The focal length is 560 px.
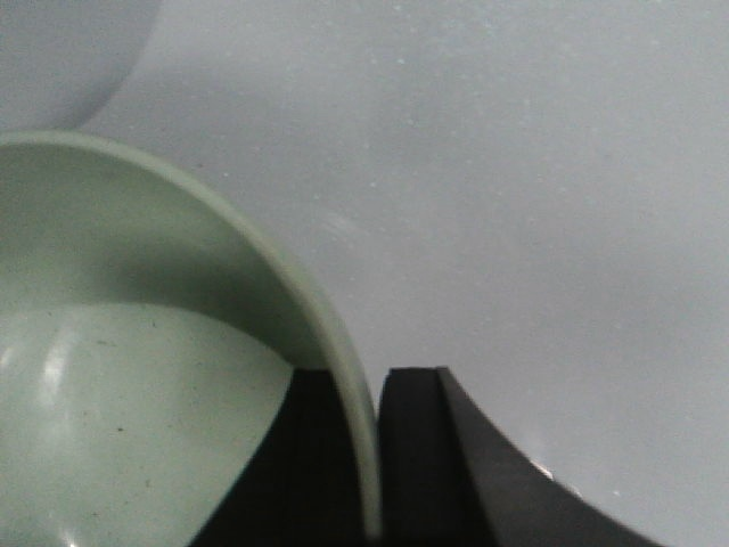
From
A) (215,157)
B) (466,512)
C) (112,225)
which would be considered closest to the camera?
(466,512)

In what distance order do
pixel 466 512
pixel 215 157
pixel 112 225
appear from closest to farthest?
pixel 466 512
pixel 112 225
pixel 215 157

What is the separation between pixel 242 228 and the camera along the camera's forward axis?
0.509 feet

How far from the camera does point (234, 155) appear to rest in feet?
0.549

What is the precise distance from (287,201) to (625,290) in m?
0.097

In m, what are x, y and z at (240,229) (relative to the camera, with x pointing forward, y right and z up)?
(0.154, -0.033, 0.008)

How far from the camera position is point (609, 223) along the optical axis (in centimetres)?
15.3

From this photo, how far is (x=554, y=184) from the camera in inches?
6.11

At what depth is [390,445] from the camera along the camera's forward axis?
0.091 metres

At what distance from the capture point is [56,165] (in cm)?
13.4

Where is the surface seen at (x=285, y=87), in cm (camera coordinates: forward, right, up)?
(16.6, -2.2, 5.1)

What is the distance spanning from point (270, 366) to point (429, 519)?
0.270 feet

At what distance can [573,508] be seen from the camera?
0.073 metres

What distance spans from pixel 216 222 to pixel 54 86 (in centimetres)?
7.8

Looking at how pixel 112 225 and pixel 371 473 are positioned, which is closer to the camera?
pixel 371 473

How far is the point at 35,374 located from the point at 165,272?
0.046 metres

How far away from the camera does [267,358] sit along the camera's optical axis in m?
0.151

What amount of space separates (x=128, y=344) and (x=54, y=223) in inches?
1.47

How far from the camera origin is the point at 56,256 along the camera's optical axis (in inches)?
5.83

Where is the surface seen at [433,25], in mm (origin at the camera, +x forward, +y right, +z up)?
(160, 21, 67)

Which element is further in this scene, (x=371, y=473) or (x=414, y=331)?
(x=414, y=331)

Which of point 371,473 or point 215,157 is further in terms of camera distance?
point 215,157

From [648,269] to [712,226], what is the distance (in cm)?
1.9
